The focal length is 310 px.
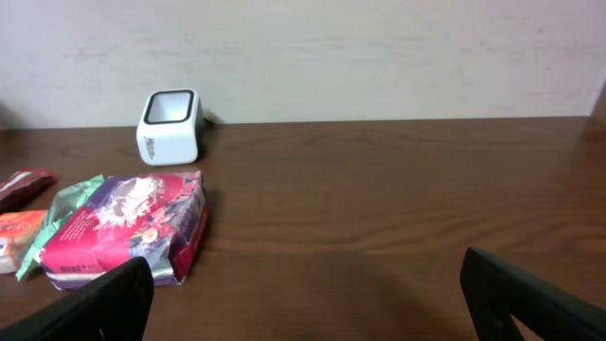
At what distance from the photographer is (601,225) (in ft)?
1.113

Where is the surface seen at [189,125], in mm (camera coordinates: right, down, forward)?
(-165, -65, 460)

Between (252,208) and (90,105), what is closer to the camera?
(252,208)

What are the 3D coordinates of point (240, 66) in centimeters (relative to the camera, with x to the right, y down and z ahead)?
(-11.0, -19.0, 57.0)

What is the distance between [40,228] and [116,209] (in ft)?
0.311

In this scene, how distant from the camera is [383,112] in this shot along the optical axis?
0.619m

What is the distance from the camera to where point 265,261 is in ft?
1.025

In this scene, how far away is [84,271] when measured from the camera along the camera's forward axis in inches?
10.51

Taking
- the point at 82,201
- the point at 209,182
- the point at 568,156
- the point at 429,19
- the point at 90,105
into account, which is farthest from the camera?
the point at 90,105

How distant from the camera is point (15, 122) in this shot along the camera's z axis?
632 millimetres

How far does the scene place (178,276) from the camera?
11.21 inches

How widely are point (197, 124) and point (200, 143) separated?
38 millimetres

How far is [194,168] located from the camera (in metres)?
0.478

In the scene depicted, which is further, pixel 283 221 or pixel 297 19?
pixel 297 19

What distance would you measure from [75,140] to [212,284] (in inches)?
19.21

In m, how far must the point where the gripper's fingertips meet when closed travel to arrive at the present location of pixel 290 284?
0.206

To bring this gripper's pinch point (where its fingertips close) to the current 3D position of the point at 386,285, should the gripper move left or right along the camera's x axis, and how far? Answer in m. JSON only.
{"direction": "right", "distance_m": 0.080}

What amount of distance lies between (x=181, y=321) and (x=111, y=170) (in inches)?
12.72

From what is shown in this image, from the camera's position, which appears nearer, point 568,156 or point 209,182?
point 209,182

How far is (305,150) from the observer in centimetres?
51.9

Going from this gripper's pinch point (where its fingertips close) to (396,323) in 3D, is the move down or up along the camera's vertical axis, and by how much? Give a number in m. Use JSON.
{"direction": "down", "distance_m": 0.092}

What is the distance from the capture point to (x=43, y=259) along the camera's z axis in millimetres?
260

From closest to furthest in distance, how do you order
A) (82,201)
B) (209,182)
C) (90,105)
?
(82,201)
(209,182)
(90,105)

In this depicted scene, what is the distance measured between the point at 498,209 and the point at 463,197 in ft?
0.133

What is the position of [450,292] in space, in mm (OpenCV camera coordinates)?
(135, 111, 274)

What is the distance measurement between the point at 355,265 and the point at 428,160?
0.247m

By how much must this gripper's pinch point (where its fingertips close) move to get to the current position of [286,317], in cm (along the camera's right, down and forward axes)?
(-1.1, 9.1, 16.5)
